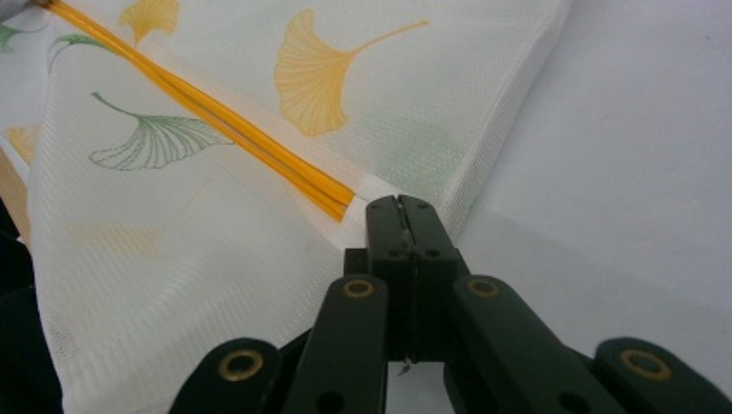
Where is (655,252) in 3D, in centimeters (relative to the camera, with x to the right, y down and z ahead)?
(7.1, 1.1, 9.1)

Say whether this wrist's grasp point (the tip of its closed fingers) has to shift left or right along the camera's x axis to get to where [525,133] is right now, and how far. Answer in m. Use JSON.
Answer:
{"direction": "right", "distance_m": 0.038}

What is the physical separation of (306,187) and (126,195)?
0.098m

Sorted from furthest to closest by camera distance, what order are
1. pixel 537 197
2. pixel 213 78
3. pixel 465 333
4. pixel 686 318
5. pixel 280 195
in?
pixel 213 78, pixel 280 195, pixel 537 197, pixel 686 318, pixel 465 333

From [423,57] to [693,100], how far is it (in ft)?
0.248

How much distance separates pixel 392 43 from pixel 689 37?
88 millimetres

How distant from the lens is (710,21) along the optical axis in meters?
0.106

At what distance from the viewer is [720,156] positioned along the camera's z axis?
93 mm

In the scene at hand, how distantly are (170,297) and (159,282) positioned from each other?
13 mm

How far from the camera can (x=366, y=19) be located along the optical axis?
15.2 cm

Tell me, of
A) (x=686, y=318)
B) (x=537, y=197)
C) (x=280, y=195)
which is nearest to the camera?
(x=686, y=318)

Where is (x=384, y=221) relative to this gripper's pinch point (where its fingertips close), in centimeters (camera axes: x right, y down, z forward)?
(-0.5, -0.3, -2.6)

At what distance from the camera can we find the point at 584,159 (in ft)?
0.343

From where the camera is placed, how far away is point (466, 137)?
0.329ft

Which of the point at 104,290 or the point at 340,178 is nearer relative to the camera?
the point at 340,178

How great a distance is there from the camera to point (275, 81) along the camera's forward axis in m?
0.160

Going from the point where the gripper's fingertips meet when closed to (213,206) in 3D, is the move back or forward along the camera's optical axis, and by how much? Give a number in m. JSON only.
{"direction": "forward", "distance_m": 0.028}

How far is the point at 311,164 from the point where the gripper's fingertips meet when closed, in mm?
36

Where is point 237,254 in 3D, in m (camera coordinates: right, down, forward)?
(-0.041, 0.015, 0.120)

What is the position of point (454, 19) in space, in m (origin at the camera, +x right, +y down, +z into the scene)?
(0.031, -0.064, 0.127)

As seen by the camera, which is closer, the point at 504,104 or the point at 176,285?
the point at 504,104

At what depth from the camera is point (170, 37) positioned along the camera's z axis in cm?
20.3

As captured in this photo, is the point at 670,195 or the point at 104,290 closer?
the point at 670,195

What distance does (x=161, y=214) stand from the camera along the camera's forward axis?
0.500 ft

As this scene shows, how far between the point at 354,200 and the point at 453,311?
50mm

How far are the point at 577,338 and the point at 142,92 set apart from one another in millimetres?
217

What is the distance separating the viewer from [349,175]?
0.380ft
